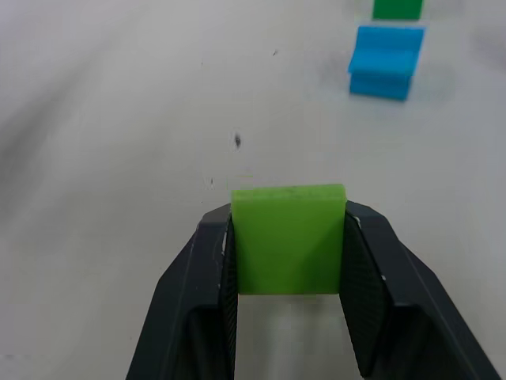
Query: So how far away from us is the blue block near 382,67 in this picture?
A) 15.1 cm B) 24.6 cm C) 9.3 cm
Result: A
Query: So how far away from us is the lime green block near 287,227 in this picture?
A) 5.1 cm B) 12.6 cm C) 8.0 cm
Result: C
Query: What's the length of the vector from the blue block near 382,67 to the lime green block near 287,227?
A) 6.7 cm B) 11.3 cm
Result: B
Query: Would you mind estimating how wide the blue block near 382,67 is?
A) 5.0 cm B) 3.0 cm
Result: B
